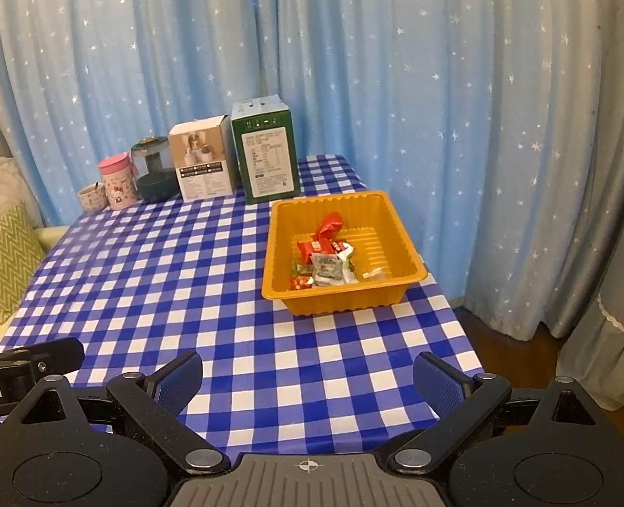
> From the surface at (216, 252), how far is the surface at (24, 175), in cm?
It comes to 130.7 centimeters.
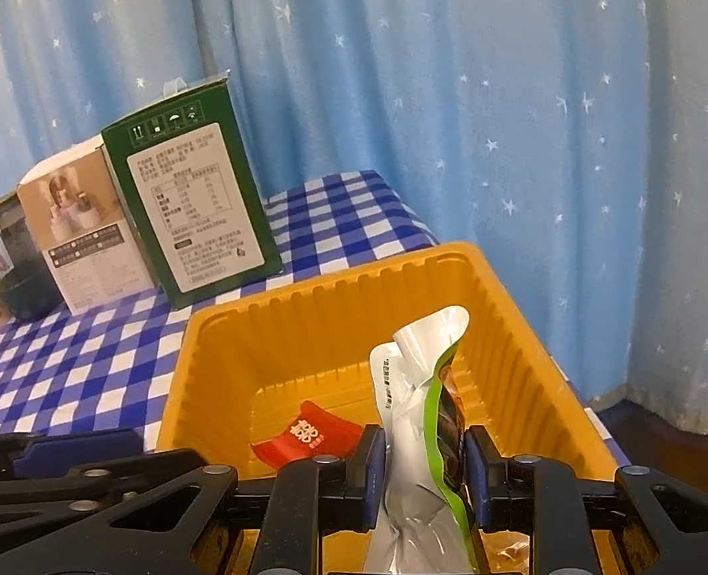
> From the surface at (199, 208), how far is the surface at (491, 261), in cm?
It comes to 54.9 centimeters.
